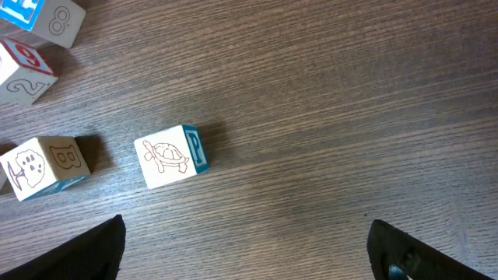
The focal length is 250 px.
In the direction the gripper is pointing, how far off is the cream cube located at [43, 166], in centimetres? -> 5.7
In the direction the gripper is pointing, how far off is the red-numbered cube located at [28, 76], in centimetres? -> 9.2
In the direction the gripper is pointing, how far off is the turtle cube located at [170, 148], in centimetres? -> 5.4
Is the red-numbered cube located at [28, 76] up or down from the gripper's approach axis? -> up
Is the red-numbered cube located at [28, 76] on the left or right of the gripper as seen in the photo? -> left
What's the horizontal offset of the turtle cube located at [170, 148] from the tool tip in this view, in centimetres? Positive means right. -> -4.3
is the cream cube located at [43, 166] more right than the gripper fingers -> Nope.
